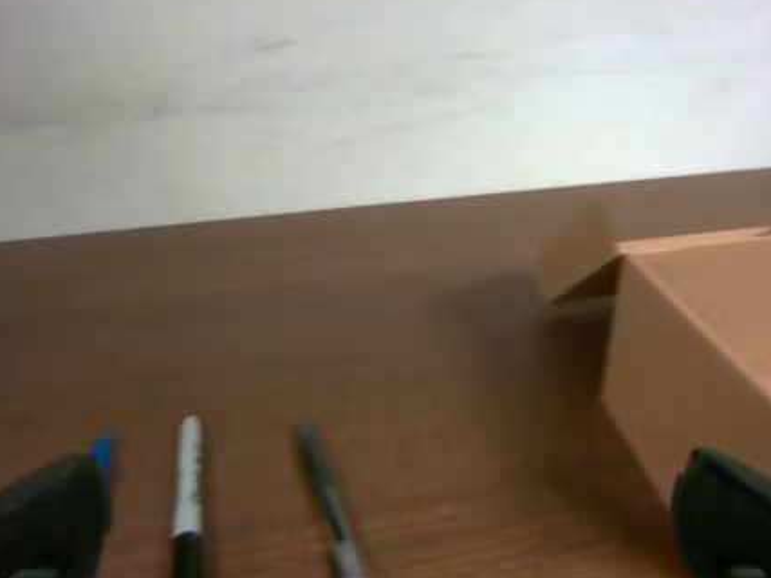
How far should I advance the hand so its fingertips are level with the white-and-black marker at (188, 499)? No need to be exact.

142 mm

Fingertips to the pen at (316, 456), what's the distance? No need to be exact.

238 mm

What move in the plane perpendicular to the gripper's axis makes the tool tip face the white-and-black marker at (188, 499) head-on? No need to be exact.

106 mm left / 159 mm down

